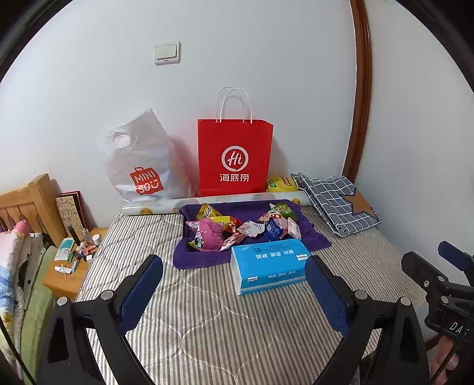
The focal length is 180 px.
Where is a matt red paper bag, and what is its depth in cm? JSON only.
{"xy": [234, 150], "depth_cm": 54.4}
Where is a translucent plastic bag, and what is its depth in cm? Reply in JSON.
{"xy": [144, 167], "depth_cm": 47.7}
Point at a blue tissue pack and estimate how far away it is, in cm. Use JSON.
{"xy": [269, 265], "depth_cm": 31.3}
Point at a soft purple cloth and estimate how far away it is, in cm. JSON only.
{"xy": [186, 257], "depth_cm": 35.9}
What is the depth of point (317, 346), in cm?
21.4
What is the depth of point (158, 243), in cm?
43.1
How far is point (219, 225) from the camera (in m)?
0.409
